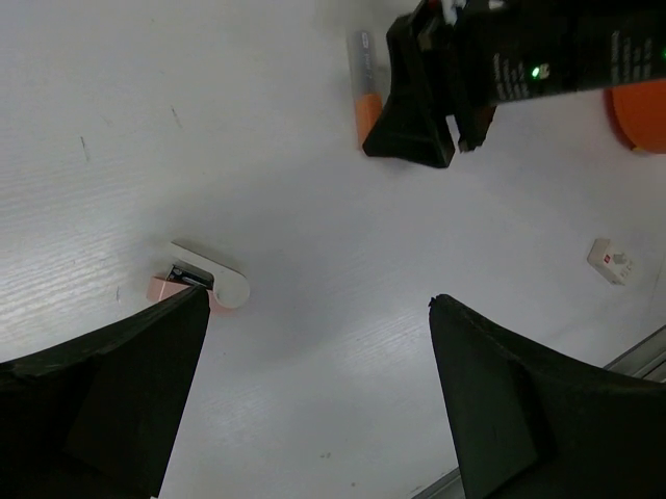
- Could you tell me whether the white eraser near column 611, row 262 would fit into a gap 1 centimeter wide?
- no
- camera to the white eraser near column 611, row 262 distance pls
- 458 millimeters
